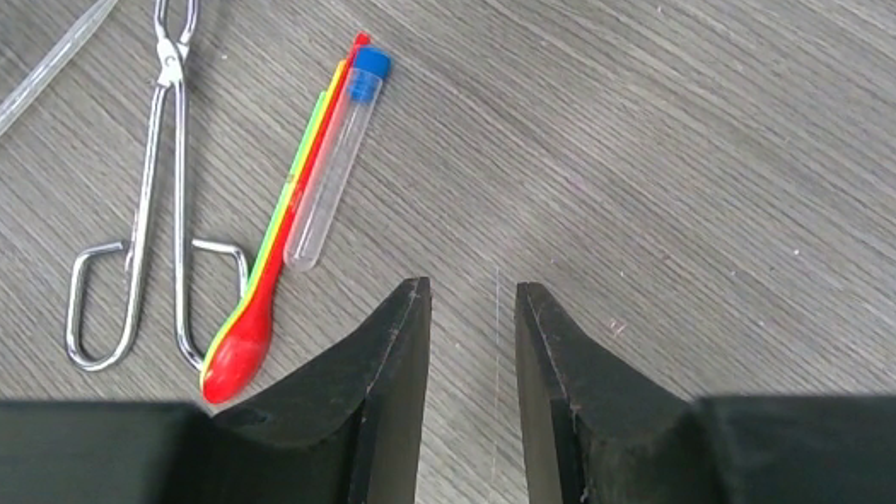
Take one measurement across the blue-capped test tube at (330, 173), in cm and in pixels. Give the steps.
True size ≈ 8.5 cm
Edge pixels: (295, 269), (377, 50)
Apparent size = √((377 - 295)² + (269 - 50)²) = 234 px
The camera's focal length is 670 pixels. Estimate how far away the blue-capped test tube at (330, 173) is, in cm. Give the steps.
Depth = focal length × true size / apparent size = 670 × 8.5 / 234 = 24.3 cm
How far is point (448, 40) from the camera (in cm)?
25.2
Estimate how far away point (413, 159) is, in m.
0.245
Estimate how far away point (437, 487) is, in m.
0.222
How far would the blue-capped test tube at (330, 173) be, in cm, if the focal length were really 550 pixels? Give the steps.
Depth = focal length × true size / apparent size = 550 × 8.5 / 234 = 20.0 cm
